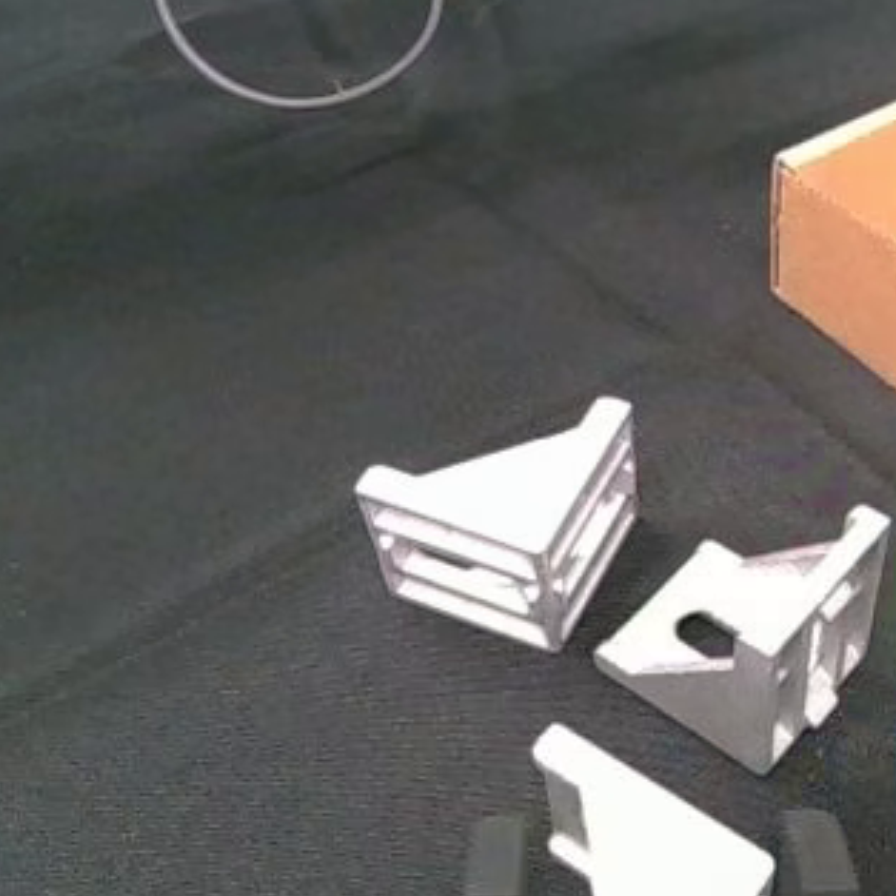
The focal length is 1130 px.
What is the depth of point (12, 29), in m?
0.441
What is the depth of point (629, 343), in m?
0.286
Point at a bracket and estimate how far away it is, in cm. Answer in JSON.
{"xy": [797, 606], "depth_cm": 17.6}
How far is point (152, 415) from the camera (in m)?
0.281
